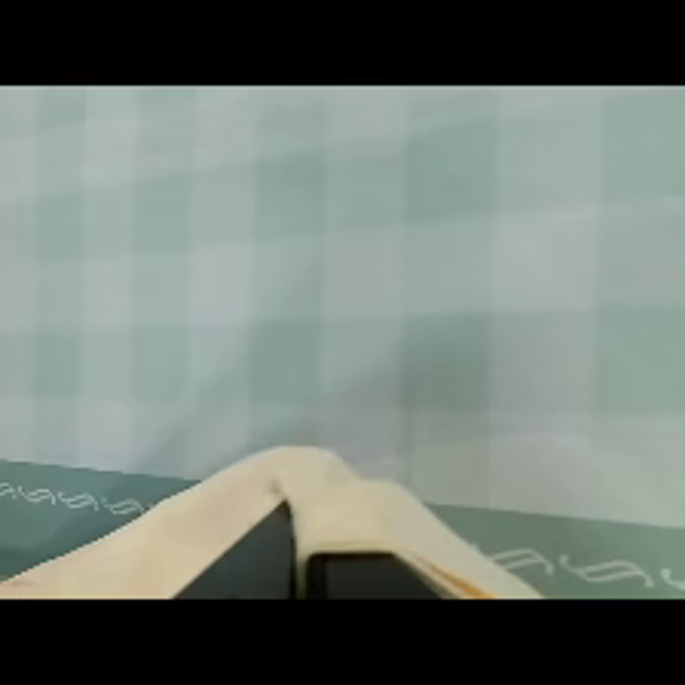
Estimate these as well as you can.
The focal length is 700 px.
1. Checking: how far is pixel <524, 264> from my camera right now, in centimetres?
27.1 centimetres or so.
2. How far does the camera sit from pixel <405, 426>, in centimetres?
29.5 centimetres, roughly.
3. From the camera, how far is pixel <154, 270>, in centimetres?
Approximately 36.7 centimetres.
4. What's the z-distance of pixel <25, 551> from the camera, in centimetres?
Estimated at 41.9 centimetres.
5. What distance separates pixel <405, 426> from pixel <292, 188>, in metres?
I get 0.122 metres.
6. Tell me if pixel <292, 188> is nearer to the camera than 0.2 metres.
No
